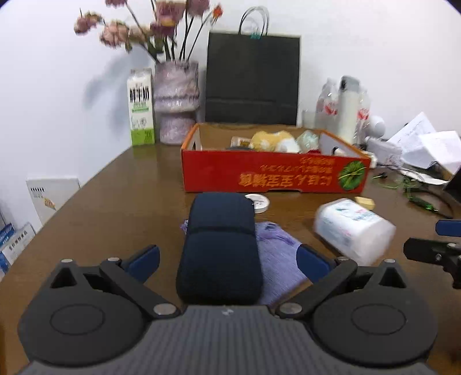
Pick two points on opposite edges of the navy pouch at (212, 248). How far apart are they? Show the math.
Physical size ≈ 6.8 cm
Opposite edges: (182, 248), (258, 248)
Size in the image = 258 − 182 = 76 px
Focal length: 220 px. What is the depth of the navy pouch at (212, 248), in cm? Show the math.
Distance from the camera = focal length × physical size ÷ size in the image = 220 × 6.8 ÷ 76 = 19.7 cm
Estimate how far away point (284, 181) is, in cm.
33.4
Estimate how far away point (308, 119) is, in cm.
58.5
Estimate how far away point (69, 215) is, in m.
0.274
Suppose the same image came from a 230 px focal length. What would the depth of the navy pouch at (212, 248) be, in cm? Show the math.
Distance from the camera = focal length × physical size ÷ size in the image = 230 × 6.8 ÷ 76 = 20.6 cm
